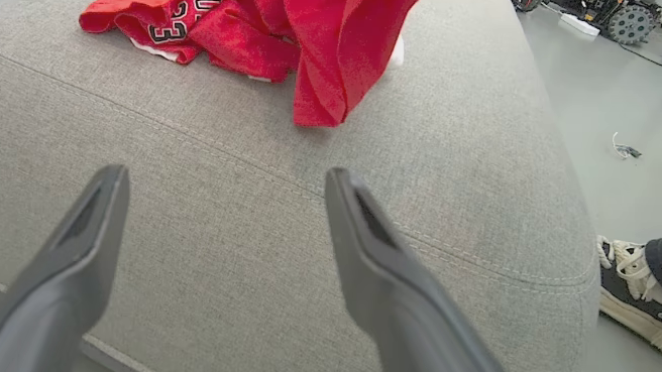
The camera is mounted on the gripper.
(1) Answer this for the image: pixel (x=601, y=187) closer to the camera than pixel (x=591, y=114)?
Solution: yes
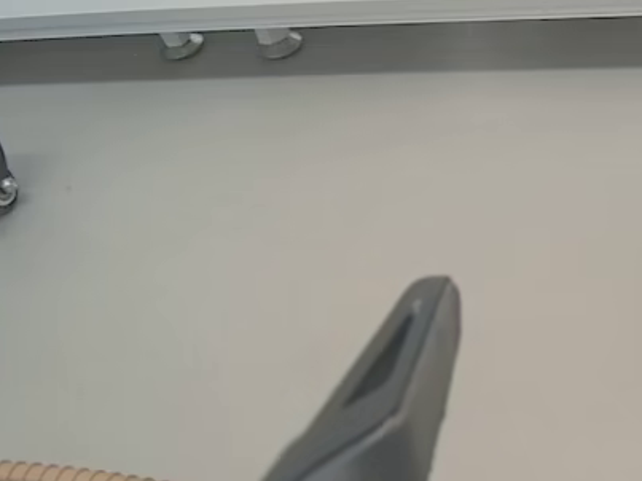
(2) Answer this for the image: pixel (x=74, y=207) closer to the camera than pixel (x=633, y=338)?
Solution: no
